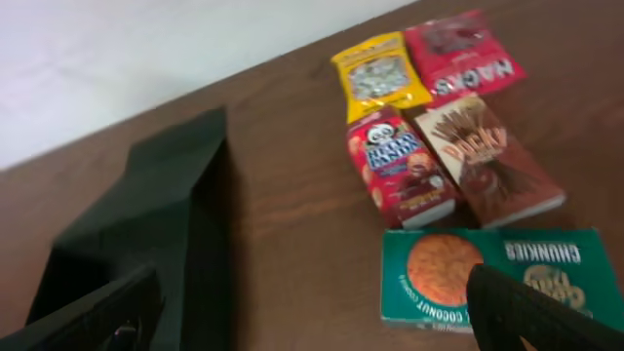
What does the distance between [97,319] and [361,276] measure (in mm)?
278

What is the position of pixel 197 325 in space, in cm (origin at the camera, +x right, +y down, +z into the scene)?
(-10.1, 13.7, 28.4)

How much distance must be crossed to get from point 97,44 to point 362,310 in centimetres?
58.8

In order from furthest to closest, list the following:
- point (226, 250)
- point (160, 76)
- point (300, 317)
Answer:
point (160, 76) > point (226, 250) > point (300, 317)

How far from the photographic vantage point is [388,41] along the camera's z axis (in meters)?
0.472

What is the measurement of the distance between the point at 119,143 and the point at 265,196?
369mm

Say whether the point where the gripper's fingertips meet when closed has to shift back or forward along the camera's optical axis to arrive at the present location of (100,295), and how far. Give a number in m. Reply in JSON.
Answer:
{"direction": "back", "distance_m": 0.023}

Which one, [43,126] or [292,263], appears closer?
[292,263]

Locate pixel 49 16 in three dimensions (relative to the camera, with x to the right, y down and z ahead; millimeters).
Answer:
(-406, -247, 489)

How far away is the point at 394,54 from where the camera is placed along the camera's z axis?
44.0cm

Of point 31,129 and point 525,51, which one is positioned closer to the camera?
point 525,51

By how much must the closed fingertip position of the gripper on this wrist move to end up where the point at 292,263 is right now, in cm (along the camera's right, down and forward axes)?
(-1.9, 6.5, 25.7)

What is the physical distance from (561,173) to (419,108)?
161mm

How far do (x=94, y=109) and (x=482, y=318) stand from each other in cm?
74.2

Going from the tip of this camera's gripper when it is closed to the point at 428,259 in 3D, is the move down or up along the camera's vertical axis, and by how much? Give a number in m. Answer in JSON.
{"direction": "down", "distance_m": 0.037}

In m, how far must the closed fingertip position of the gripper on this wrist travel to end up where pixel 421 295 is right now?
0.194

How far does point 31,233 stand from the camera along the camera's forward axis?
53.8 cm

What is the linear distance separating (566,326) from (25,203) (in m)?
0.796

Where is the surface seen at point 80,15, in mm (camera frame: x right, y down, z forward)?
(-360, -250, 493)

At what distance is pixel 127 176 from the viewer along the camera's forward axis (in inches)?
21.10

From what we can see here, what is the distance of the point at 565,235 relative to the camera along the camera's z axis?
245mm

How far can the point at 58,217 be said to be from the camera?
1.764 feet

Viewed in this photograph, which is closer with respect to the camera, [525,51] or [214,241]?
[214,241]

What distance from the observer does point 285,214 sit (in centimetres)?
39.0

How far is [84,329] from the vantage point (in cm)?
6.5

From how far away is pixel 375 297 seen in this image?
30.3 centimetres

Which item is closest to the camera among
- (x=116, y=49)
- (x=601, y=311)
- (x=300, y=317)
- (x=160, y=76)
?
(x=601, y=311)
